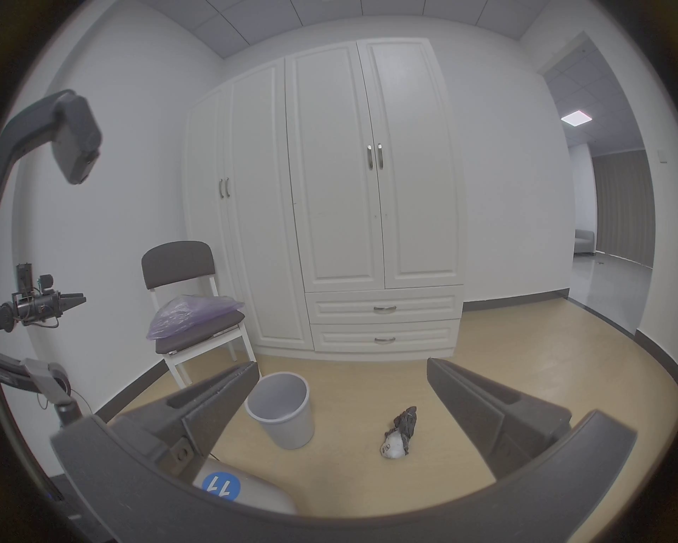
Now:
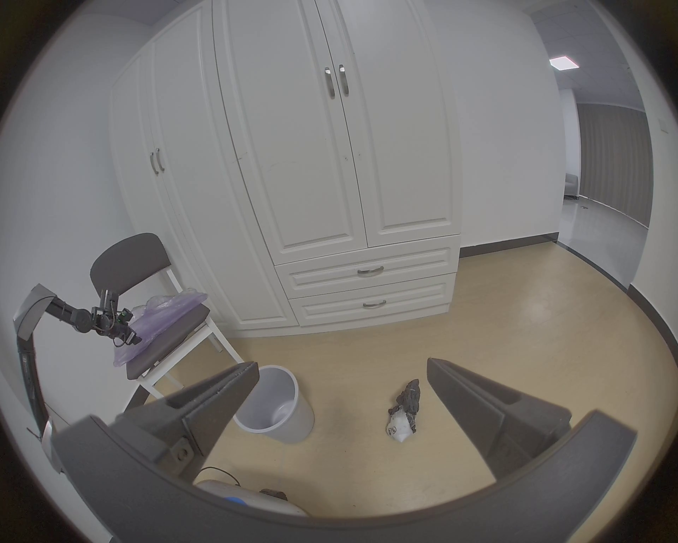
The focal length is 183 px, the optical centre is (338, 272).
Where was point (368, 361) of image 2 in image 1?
[372, 390]
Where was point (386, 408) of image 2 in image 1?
[383, 431]
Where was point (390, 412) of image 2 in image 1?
[386, 434]
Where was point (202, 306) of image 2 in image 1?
[237, 312]
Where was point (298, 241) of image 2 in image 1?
[328, 275]
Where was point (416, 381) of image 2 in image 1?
[414, 408]
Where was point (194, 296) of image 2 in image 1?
[230, 303]
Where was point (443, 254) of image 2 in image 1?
[449, 301]
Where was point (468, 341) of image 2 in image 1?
hidden
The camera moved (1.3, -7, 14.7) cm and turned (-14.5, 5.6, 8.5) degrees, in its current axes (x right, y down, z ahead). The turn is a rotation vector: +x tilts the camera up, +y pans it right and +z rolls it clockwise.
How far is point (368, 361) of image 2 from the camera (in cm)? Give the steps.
In image 1: (372, 390)
Lens distortion: too large to triangulate
Estimated depth ≈ 76.2 cm
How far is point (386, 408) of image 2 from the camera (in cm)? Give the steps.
In image 1: (383, 431)
Lens distortion: too large to triangulate
Estimated depth ≈ 56.4 cm
